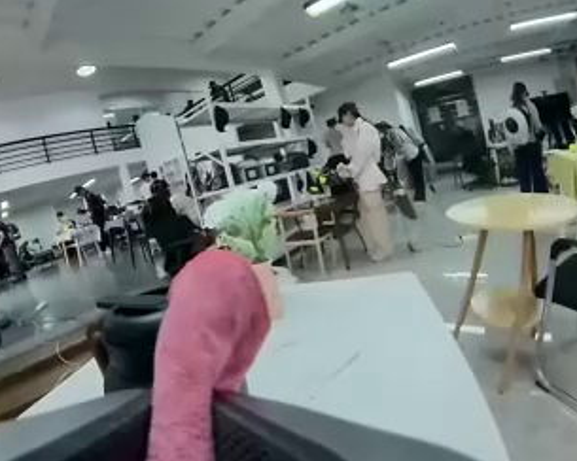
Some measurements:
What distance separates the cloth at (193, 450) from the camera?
Somewhere near 0.073 metres.

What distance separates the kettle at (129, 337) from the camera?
Somewhere near 0.186 metres.

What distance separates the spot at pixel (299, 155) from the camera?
Somewhere near 4.060 metres.

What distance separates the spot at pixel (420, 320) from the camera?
Somewhere near 0.526 metres.

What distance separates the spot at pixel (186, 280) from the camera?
Somewhere near 0.115 metres.

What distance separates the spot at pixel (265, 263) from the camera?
Somewhere near 0.598 metres.

